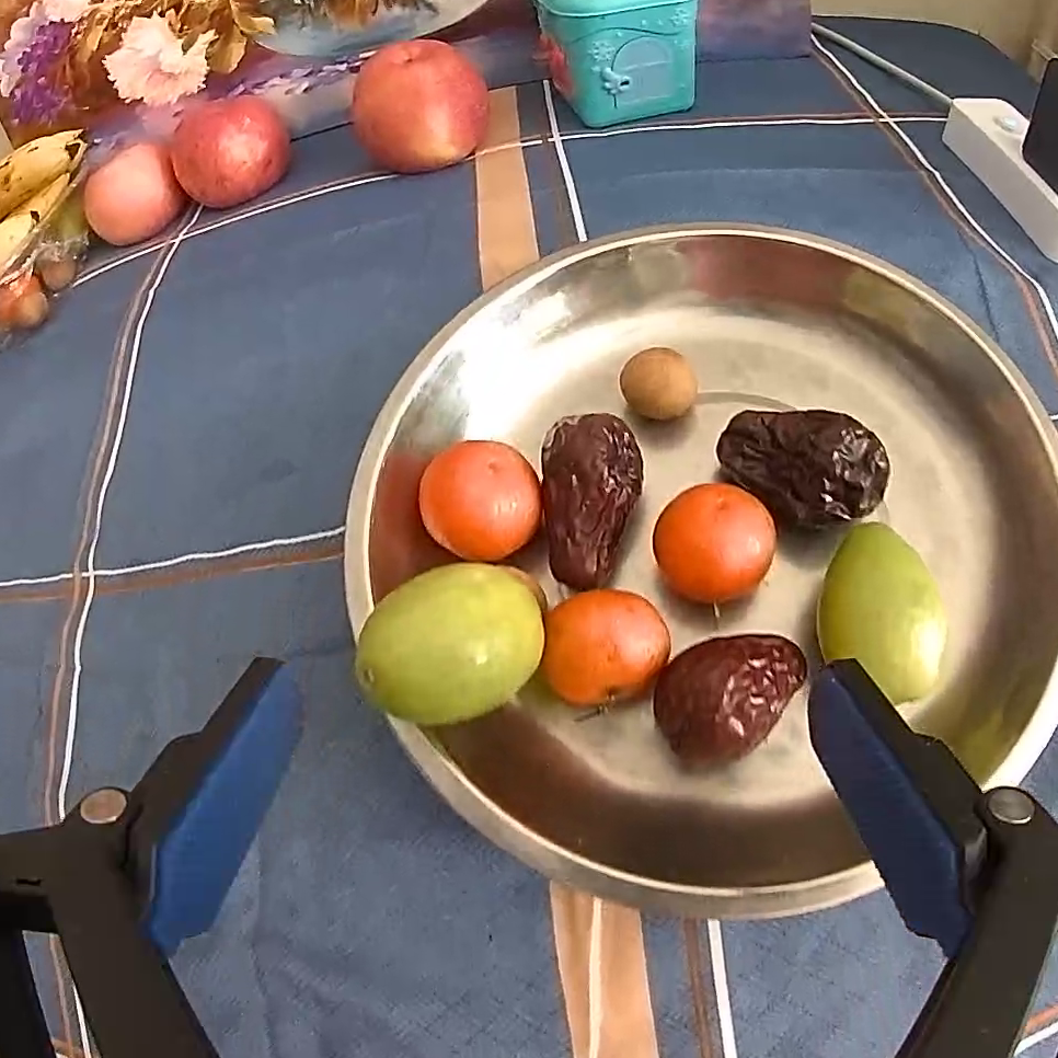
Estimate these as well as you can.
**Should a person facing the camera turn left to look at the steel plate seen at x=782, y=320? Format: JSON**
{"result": "yes"}

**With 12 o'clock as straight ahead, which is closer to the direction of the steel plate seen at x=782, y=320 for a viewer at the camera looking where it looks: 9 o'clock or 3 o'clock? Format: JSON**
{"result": "3 o'clock"}

